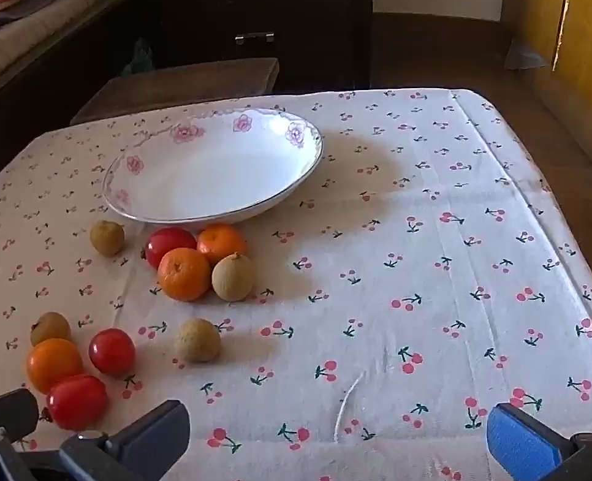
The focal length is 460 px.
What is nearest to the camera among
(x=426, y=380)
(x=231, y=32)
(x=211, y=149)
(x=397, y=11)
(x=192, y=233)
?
(x=426, y=380)

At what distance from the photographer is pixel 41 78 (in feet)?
2.050

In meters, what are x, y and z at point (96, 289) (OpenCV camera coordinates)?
(-0.144, 0.031, 0.306)

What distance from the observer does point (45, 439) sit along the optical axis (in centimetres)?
21.5

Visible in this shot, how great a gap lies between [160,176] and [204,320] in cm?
17.4

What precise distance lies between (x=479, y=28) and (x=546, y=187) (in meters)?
1.184

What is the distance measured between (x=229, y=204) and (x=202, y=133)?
0.380 ft

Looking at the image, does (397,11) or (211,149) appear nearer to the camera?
(211,149)

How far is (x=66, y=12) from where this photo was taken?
26.42 inches

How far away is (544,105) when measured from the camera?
103.6cm

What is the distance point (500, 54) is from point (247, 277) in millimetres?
1359

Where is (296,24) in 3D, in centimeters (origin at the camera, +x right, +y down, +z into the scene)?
(-0.8, -50.8, 98.8)

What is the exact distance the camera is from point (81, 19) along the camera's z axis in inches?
29.33

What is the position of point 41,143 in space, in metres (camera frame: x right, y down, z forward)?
(-0.336, -0.138, 0.530)

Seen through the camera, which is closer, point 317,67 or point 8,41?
point 8,41

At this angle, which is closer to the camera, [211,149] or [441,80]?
[211,149]

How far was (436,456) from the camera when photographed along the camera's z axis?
7.56 inches

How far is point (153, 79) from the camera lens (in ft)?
2.074

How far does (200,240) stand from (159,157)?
0.483 feet

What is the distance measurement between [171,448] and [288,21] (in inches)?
41.01

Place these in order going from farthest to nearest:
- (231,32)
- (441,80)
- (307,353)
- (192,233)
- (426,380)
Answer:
(441,80), (231,32), (192,233), (307,353), (426,380)

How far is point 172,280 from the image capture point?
273mm

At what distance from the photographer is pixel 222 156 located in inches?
16.26
